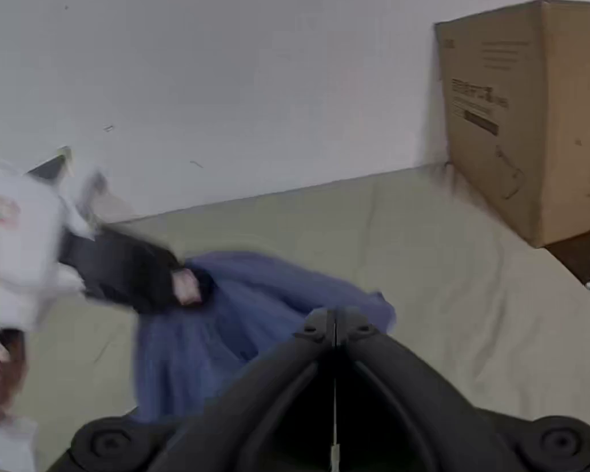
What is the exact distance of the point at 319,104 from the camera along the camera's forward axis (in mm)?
1013

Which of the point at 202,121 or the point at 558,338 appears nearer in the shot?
the point at 558,338

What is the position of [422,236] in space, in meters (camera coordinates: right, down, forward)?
(0.290, 0.008, 0.709)

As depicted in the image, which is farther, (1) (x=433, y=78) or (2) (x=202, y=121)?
(2) (x=202, y=121)

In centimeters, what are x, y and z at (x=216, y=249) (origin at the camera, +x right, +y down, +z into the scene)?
(-21.6, 4.1, 89.2)

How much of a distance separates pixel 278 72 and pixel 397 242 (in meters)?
0.674

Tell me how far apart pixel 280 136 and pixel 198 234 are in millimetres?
430

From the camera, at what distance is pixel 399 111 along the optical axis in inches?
39.30

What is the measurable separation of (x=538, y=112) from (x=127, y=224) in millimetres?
1402

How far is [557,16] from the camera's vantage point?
0.322 meters

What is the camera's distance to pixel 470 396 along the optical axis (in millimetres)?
363

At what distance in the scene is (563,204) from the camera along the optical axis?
1.635 feet

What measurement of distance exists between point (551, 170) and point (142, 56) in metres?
1.272

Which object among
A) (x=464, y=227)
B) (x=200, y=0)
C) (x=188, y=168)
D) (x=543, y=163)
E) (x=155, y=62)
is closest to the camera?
(x=543, y=163)

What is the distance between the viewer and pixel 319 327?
10.2 cm

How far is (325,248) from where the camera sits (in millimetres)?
769

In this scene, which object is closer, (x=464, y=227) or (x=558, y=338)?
(x=558, y=338)

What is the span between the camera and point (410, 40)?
0.869 metres

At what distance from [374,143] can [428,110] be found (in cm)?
22.6

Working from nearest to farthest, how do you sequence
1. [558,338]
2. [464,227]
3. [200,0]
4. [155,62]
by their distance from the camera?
[558,338] < [464,227] < [200,0] < [155,62]

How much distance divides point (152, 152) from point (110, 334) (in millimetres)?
748

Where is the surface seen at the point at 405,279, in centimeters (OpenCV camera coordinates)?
(21.1, 8.9, 60.7)

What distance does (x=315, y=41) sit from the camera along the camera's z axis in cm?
90.6
